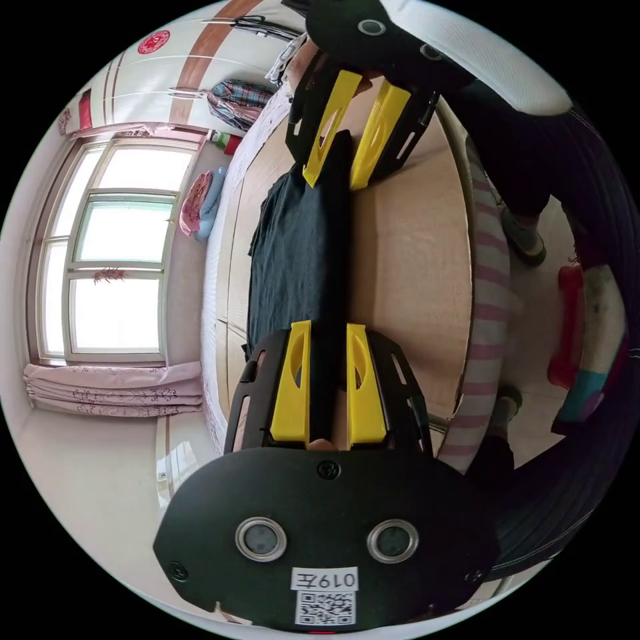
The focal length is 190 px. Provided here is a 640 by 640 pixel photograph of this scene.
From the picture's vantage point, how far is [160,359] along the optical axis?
101.66 inches

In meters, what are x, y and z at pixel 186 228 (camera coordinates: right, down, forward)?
(-1.976, -1.416, 2.075)

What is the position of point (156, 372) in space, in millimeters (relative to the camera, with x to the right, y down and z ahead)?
(-2763, 776, 2323)

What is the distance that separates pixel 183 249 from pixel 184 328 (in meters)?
1.377

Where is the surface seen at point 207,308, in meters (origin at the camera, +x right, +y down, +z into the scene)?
(-1.729, -0.262, 2.499)

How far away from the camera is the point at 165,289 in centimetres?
247.8

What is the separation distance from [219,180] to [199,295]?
1.902m

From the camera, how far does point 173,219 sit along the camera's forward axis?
7.583 ft

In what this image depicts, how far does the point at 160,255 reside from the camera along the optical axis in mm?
2418

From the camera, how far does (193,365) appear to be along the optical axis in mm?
2787

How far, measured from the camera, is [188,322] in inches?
109.98

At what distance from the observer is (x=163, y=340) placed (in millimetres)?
2579

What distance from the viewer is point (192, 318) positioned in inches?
111.13

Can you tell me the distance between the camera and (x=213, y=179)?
1924 millimetres

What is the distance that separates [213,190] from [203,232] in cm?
62.8
